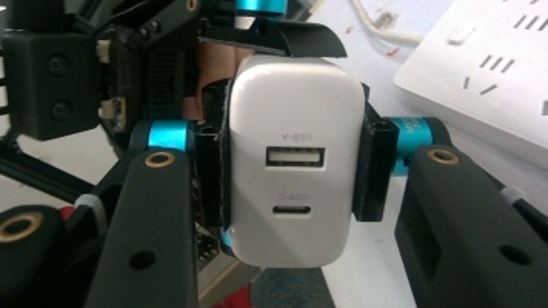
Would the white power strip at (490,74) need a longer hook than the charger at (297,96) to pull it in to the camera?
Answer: yes
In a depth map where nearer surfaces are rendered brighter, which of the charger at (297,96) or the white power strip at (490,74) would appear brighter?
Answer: the charger
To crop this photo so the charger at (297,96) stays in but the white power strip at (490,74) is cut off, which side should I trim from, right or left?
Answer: right
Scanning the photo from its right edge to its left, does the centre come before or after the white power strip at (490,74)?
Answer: after
